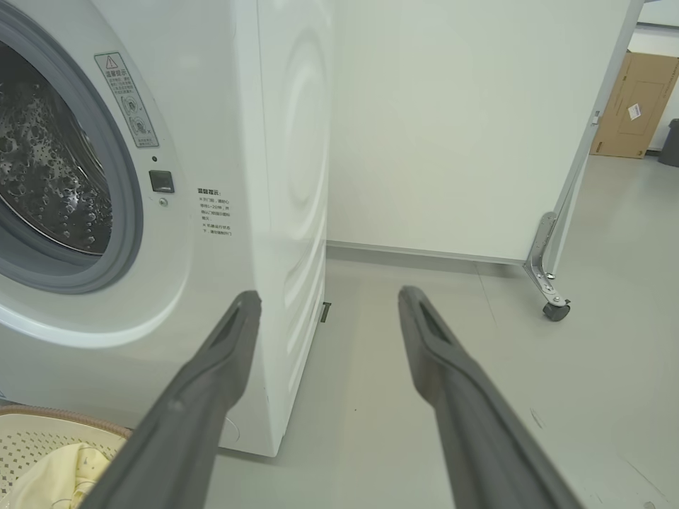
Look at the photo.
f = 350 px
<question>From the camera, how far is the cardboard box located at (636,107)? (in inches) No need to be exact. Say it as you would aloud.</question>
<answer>Ninety-two inches.</answer>
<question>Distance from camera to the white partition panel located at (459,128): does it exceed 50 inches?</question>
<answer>No.</answer>
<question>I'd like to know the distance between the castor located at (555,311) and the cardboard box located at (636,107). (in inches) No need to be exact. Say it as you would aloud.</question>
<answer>Ninety-two inches.</answer>
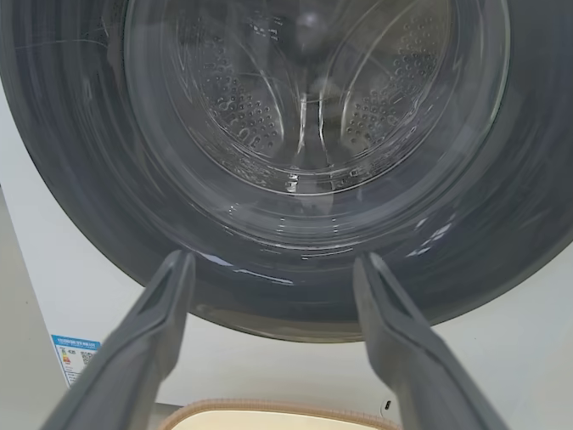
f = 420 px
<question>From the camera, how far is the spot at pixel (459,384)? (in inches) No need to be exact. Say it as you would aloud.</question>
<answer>Three inches.</answer>
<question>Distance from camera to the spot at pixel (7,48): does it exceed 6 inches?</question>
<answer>Yes.</answer>
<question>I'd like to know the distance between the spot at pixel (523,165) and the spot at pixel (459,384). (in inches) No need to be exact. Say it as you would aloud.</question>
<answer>Eleven inches.</answer>
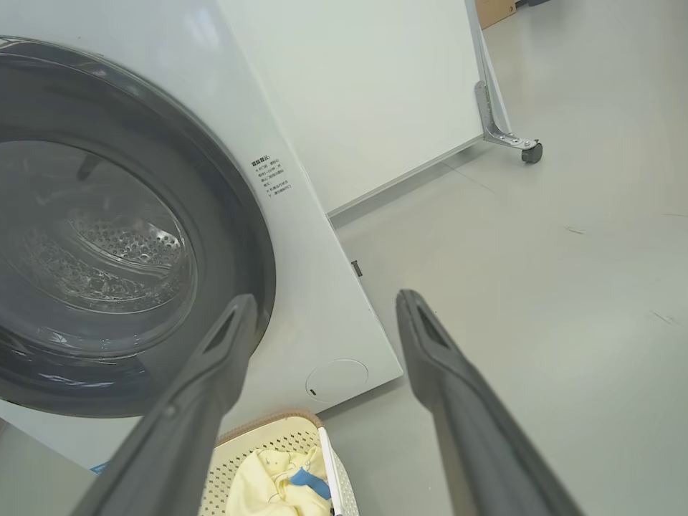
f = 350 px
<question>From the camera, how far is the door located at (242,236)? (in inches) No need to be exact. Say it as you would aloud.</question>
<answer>Fifteen inches.</answer>
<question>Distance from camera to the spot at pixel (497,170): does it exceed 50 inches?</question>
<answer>No.</answer>
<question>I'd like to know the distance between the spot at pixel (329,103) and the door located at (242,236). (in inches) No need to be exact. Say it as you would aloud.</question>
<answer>Twenty-seven inches.</answer>
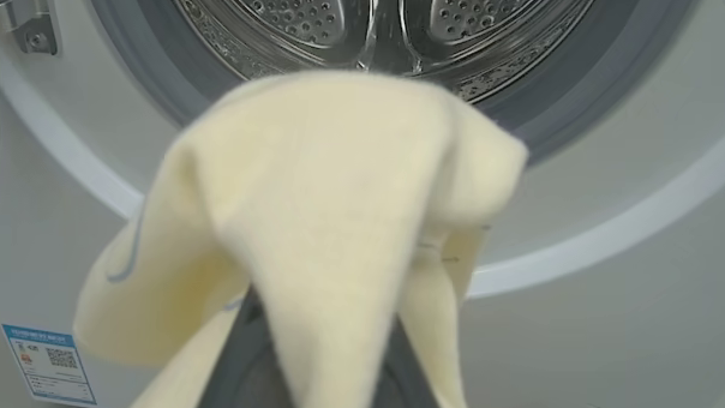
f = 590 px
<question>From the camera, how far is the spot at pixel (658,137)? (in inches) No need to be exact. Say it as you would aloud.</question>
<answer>Thirteen inches.</answer>
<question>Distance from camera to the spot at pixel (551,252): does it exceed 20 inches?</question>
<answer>No.</answer>
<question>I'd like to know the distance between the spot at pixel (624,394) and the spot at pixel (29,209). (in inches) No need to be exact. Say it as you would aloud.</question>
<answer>Seventeen inches.</answer>
